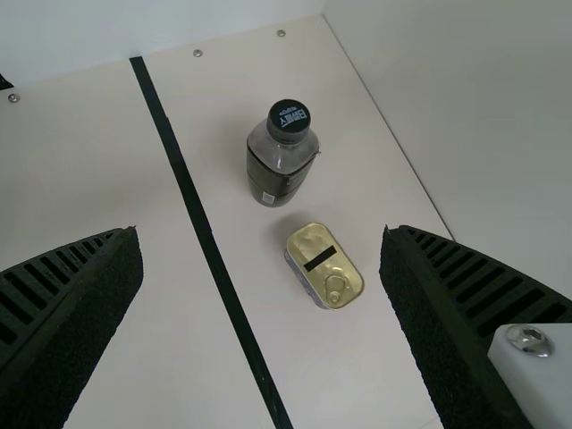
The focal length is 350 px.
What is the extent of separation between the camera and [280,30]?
1.869 feet

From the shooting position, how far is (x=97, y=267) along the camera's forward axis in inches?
3.55

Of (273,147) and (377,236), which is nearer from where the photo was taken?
(273,147)

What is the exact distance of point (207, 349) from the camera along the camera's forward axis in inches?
15.79

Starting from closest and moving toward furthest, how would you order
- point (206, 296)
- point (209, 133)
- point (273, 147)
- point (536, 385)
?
1. point (536, 385)
2. point (273, 147)
3. point (206, 296)
4. point (209, 133)

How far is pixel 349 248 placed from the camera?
0.464 meters

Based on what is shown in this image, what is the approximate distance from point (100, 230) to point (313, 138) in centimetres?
28.2

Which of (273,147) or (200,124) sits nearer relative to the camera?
(273,147)

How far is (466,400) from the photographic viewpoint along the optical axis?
0.063m

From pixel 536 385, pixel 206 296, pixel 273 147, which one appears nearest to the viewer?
pixel 536 385

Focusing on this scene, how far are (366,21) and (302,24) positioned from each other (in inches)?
4.96

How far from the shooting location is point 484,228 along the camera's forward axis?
1.423ft

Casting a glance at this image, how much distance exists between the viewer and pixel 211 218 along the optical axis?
0.452 meters

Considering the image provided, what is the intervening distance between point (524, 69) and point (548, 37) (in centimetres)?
3.1

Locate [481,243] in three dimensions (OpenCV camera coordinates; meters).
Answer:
(0.249, 0.038, 0.447)

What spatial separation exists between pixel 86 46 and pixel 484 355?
22.35 inches

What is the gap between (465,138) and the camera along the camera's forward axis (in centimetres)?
41.5

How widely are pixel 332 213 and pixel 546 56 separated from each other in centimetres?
27.6

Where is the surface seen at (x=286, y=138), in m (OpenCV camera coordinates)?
(0.000, -0.070, 0.325)

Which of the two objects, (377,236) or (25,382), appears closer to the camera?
(25,382)

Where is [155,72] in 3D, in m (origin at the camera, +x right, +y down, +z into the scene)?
(-0.193, -0.207, 0.512)

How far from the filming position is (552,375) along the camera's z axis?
0.055m

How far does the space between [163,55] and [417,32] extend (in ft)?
1.181
